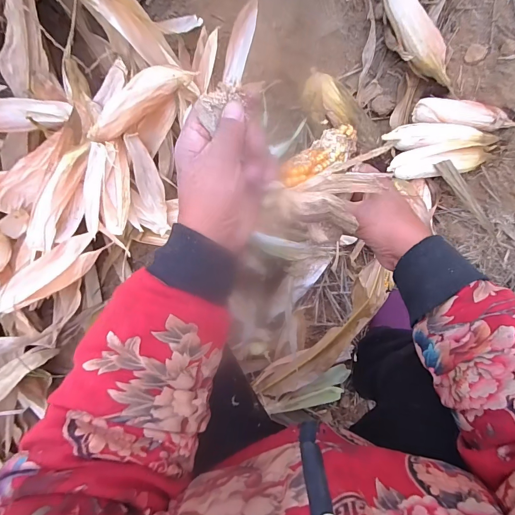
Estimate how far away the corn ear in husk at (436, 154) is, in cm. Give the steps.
Endpoints: (387, 167), (488, 154)
Real size: about 21.5 cm
Apparent size = sqrt((488 - 387)^2 + (167 - 154)^2) = 102 px
Focal length: about 330 px
Distance from the camera = focal length * real size / apparent size = 330 * 21.5 / 102 = 69.6 cm
